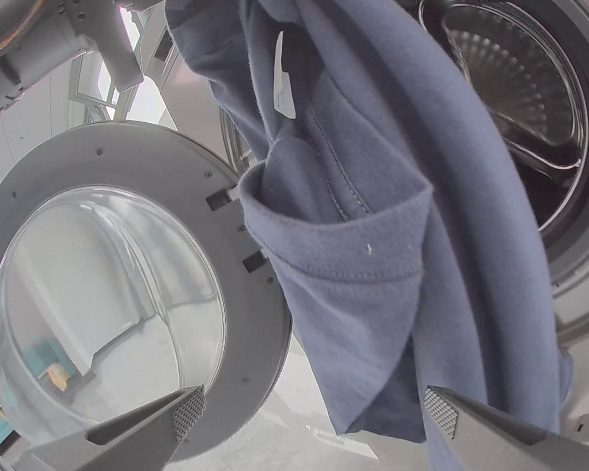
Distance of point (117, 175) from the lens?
21.8 centimeters
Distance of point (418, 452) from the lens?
27.3 centimeters
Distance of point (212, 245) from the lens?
24.3 centimeters
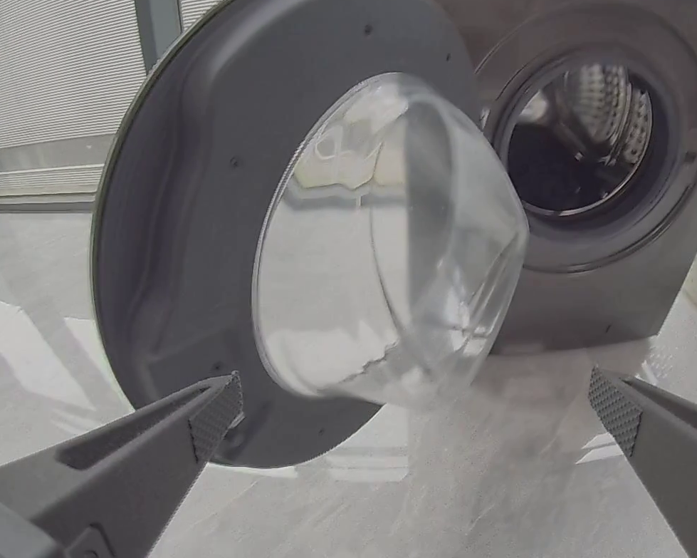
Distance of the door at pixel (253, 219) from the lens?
20.4 centimeters
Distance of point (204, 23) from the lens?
15.3 centimeters
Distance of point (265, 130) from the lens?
18.4 centimeters
